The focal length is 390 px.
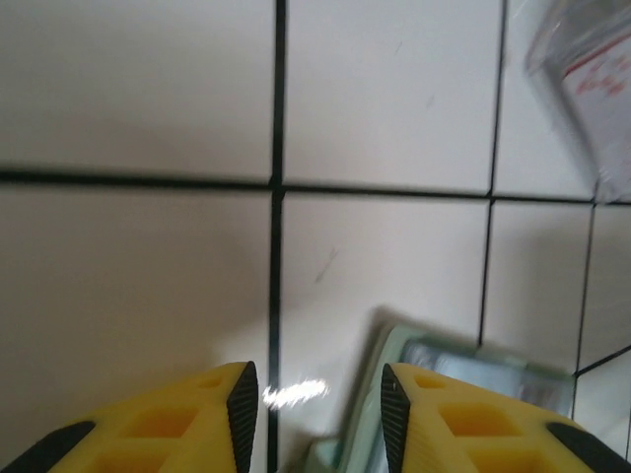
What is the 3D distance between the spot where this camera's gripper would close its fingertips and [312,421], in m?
0.03

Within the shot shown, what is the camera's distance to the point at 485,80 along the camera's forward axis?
151 millimetres

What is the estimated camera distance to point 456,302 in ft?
0.51

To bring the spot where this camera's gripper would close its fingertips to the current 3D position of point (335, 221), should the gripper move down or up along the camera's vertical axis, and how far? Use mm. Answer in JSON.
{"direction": "up", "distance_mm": 39}

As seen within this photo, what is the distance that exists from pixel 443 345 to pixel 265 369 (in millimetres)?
74

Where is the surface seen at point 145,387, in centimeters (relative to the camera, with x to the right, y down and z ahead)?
(-3.9, 3.5, 9.1)

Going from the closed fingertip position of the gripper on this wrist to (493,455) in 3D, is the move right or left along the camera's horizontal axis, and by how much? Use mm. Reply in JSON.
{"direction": "right", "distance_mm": 25}

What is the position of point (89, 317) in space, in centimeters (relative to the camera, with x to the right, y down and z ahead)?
(-4.8, 1.7, 8.3)

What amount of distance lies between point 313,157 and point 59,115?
6.1cm

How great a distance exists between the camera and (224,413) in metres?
0.07

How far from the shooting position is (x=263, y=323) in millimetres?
107

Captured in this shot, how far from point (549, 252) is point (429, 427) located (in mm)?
167

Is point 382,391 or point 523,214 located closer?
point 382,391

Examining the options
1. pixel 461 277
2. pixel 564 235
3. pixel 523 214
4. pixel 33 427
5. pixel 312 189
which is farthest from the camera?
pixel 564 235

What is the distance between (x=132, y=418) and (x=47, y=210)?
0.04 meters

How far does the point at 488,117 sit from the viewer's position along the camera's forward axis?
154 mm

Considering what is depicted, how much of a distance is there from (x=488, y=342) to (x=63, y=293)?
0.527ft

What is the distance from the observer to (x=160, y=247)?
0.09 meters

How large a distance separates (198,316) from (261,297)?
0.02m

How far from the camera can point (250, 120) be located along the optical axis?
9.9cm

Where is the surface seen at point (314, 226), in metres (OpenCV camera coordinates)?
(0.000, -0.004, 0.113)

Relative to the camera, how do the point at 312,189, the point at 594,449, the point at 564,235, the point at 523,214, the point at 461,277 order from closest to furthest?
the point at 594,449 → the point at 312,189 → the point at 461,277 → the point at 523,214 → the point at 564,235

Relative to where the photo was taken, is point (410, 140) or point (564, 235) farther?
point (564, 235)

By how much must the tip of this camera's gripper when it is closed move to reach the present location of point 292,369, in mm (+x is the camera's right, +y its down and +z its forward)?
(-8, 4, 20)

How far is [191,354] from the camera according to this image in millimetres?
96

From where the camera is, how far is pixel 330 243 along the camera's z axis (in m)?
0.12

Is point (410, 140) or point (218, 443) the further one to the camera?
point (410, 140)
